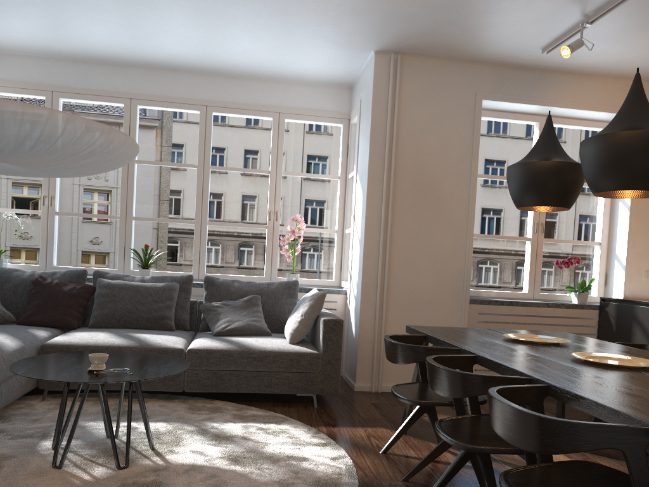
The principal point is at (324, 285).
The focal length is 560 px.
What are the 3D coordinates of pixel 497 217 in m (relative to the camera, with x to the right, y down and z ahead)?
(15.57, -6.17, 50.52)

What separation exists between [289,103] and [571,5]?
265 centimetres

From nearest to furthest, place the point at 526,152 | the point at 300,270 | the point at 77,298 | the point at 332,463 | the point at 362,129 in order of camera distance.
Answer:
the point at 332,463 < the point at 77,298 < the point at 362,129 < the point at 526,152 < the point at 300,270

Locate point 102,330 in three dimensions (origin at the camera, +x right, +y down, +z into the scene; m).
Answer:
(-1.69, 0.34, 4.26)

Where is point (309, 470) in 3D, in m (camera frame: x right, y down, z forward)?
(-0.07, 0.92, 2.79)

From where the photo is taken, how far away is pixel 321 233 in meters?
58.3

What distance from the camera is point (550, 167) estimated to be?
290 cm

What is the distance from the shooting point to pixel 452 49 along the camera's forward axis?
4.44 meters

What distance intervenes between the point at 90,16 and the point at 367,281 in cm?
292

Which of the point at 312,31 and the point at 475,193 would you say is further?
the point at 475,193

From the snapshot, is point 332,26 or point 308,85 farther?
point 308,85

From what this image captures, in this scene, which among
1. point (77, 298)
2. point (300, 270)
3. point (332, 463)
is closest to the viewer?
point (332, 463)

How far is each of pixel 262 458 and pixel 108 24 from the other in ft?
11.5

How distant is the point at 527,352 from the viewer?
2.65m

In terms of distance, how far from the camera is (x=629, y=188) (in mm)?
2292

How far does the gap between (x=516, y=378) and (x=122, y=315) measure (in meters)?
3.32

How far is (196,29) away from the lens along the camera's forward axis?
4318mm

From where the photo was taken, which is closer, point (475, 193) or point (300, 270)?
point (475, 193)

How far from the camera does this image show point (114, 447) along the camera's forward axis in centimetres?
267

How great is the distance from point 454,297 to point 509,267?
157 feet

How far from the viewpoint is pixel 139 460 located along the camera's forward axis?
9.19ft

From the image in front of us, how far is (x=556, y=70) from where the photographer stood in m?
4.76

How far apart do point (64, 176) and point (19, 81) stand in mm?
2604
